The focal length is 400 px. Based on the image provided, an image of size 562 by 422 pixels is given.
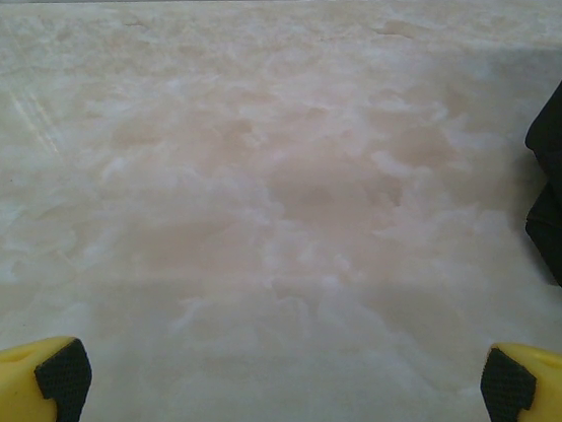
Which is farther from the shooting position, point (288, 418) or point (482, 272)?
point (482, 272)

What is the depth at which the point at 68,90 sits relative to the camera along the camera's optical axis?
0.281m

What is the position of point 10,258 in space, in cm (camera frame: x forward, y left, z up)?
(18.9, 13.0, -2.3)

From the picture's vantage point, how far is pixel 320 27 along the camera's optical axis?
328mm

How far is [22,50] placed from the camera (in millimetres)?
324

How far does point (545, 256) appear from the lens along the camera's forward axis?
0.586 feet

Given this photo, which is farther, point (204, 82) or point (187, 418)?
point (204, 82)

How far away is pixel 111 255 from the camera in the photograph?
189 mm

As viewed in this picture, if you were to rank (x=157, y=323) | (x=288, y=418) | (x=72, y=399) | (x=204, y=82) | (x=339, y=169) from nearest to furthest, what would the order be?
(x=72, y=399)
(x=288, y=418)
(x=157, y=323)
(x=339, y=169)
(x=204, y=82)

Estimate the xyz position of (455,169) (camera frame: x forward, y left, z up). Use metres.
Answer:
(0.221, -0.097, 0.023)

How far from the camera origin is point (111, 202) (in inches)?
8.27

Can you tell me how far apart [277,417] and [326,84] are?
211 mm

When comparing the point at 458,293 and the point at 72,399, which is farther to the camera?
the point at 458,293

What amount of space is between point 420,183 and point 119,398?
174mm

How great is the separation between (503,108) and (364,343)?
0.617 feet

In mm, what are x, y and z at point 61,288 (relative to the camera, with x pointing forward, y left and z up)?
(178, 99, -35)

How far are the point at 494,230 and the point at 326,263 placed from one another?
85 millimetres

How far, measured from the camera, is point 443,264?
0.182 m

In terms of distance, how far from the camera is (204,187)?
216 mm

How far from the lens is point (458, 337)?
16.0 cm

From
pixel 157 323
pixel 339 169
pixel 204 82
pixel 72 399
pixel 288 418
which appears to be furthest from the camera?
pixel 204 82

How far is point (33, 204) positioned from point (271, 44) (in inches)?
8.03

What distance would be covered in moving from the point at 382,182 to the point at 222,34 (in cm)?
19.5
